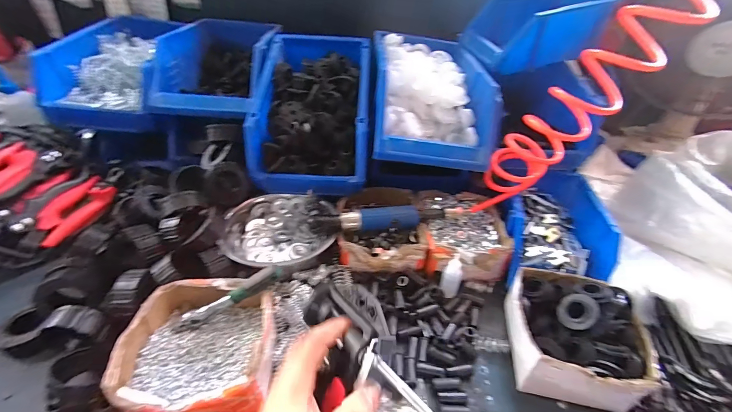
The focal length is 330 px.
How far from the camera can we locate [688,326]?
39.5 centimetres

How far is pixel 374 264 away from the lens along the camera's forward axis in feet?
1.637

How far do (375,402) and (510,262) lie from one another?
0.348 meters

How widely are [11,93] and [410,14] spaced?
1448 millimetres

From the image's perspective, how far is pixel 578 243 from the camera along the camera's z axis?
55.7 cm

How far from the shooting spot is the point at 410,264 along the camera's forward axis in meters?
0.515

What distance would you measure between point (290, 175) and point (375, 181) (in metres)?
0.190

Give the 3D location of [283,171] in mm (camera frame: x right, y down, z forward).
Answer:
(-142, -59, 568)

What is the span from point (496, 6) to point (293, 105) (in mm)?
461

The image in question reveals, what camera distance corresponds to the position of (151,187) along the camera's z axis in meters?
0.547

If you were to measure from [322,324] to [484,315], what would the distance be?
33.2cm

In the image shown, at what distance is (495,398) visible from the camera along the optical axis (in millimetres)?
399

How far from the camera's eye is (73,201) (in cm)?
58.8

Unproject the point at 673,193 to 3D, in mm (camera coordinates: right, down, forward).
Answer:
(464, -19, 496)

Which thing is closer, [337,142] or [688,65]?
[337,142]

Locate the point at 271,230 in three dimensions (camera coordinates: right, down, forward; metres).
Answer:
(-0.159, 0.042, 0.557)

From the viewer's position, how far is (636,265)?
46.7cm

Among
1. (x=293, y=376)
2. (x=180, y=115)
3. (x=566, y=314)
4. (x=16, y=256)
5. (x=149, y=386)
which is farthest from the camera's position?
(x=180, y=115)

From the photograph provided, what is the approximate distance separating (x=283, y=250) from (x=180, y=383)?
0.218m

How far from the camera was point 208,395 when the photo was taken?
323 mm

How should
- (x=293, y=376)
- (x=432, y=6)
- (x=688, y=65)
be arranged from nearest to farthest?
(x=293, y=376)
(x=688, y=65)
(x=432, y=6)

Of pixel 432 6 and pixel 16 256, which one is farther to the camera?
pixel 432 6

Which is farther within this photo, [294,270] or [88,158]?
[88,158]
